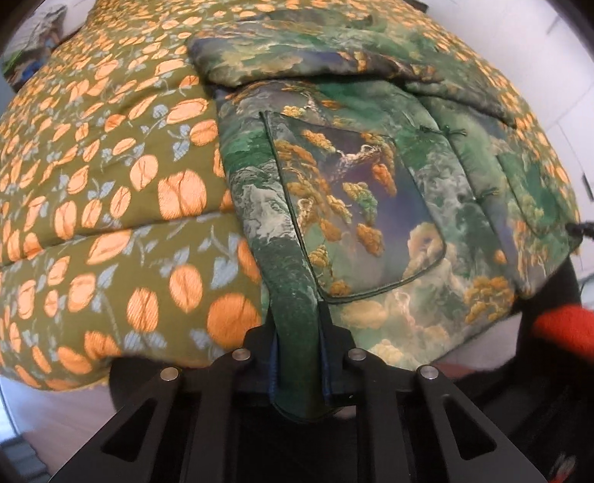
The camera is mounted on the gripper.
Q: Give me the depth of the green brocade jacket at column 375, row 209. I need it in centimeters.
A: 17.2
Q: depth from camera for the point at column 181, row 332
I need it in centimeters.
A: 14.6
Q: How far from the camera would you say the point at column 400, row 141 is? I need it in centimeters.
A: 21.4
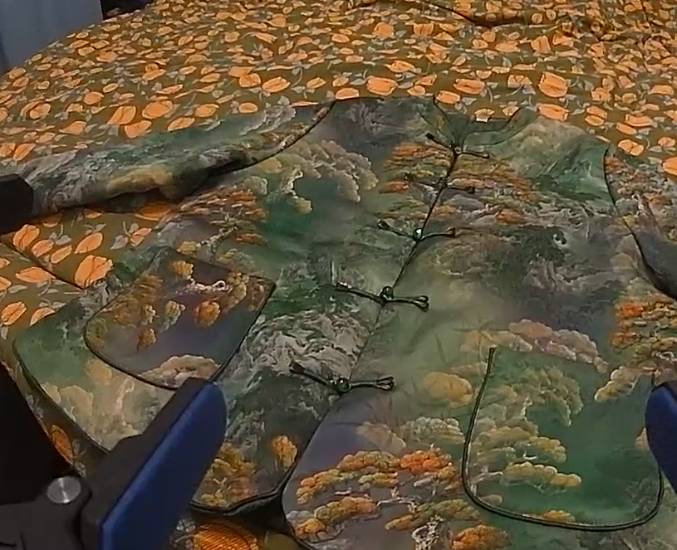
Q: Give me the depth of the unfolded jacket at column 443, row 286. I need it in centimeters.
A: 44.6
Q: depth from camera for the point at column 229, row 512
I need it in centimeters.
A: 30.0
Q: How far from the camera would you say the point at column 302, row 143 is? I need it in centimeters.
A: 63.9
